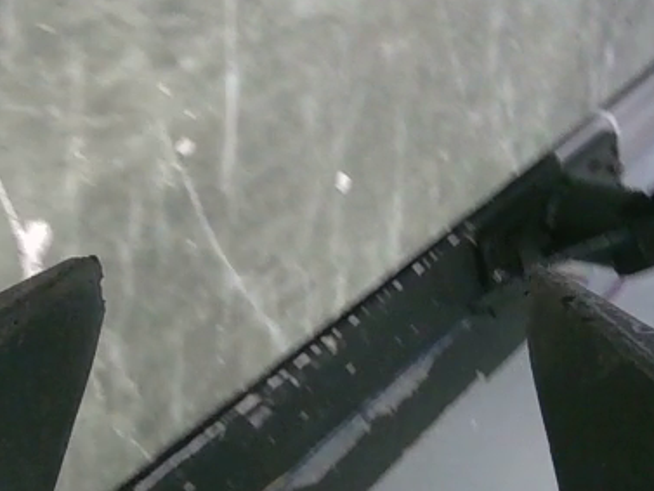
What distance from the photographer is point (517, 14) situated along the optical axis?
514 millimetres

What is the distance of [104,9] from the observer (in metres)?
0.31

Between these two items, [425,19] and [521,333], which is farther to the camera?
[521,333]

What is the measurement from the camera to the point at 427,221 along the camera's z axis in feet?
1.59

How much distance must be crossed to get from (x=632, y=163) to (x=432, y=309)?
0.29 metres

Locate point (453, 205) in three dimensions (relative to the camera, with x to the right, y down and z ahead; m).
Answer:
(0.085, -0.027, 0.502)

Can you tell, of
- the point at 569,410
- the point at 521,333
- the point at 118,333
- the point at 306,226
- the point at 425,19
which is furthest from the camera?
the point at 521,333

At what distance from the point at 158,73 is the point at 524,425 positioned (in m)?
0.43

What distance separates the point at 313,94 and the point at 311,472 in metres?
0.22

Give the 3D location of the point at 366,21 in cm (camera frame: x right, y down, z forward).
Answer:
(2.3, -12.7, 41.6)

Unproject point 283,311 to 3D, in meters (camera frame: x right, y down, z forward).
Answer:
(-0.023, 0.035, 0.414)

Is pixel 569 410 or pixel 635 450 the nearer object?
pixel 635 450

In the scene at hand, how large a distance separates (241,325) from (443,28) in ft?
0.73

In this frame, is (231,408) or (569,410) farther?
(231,408)

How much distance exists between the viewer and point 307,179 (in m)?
0.41

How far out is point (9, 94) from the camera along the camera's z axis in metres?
0.29

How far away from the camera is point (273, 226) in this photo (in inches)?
15.65

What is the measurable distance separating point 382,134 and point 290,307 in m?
0.12

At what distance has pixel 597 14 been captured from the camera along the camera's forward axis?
1.931 ft

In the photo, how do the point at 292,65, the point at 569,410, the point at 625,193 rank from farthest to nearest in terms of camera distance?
the point at 625,193, the point at 292,65, the point at 569,410

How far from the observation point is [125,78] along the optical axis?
324 mm

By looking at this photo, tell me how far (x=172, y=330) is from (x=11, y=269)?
86 millimetres

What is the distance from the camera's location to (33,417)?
12.1cm
